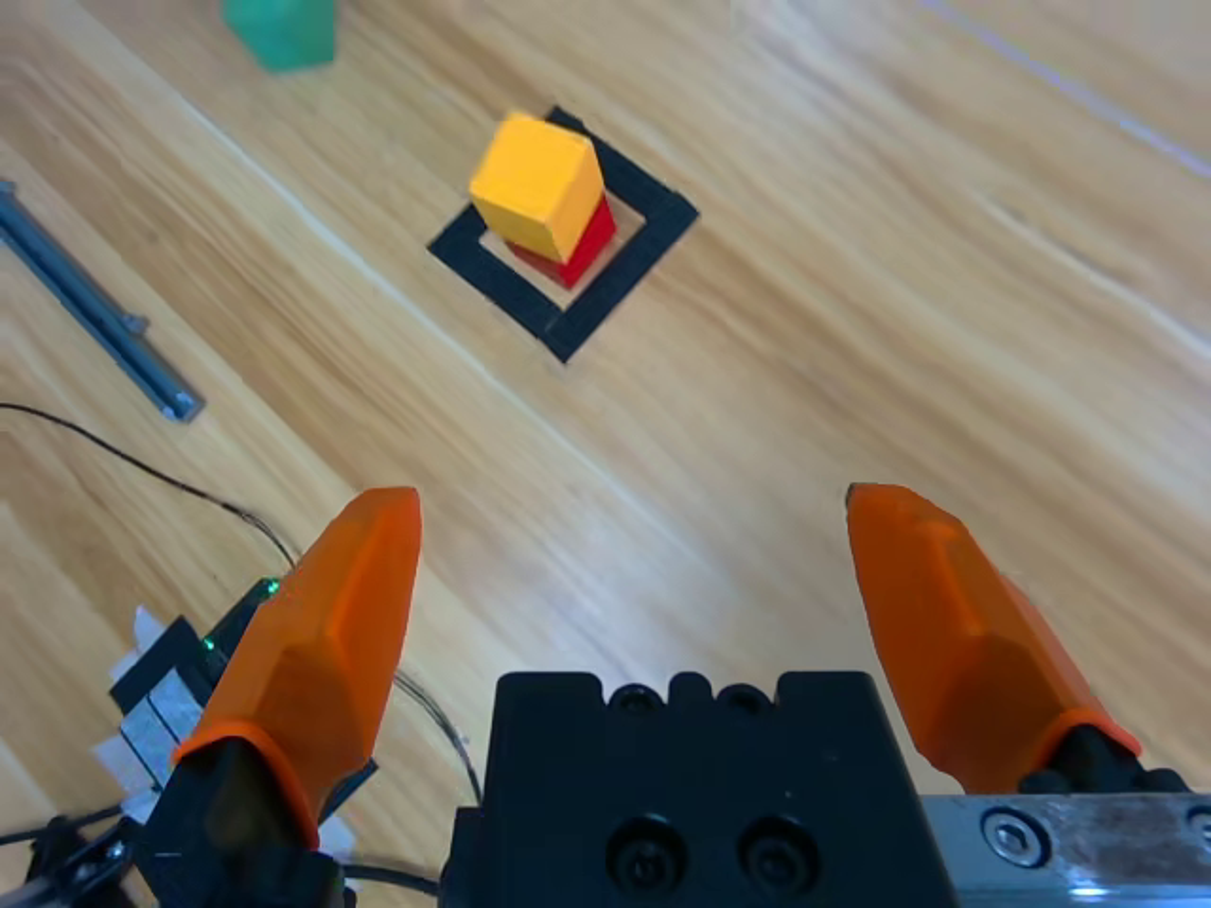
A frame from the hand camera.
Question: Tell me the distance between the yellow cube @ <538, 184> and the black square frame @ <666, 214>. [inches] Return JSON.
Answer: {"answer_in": 3.6}

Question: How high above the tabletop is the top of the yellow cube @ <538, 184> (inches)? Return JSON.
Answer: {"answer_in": 3.0}

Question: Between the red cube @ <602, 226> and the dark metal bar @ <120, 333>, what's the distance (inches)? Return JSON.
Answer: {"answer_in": 10.6}

